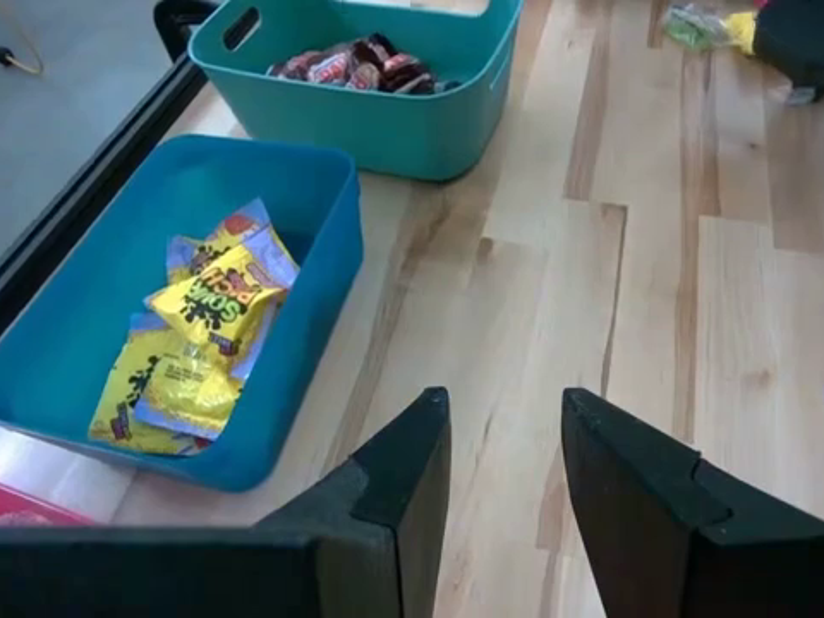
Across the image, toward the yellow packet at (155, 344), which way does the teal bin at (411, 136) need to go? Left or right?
Left.
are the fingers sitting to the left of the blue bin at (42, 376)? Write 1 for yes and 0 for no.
0
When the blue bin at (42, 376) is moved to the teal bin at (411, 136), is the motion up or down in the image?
Up.
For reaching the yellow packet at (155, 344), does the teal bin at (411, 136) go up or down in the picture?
Down.
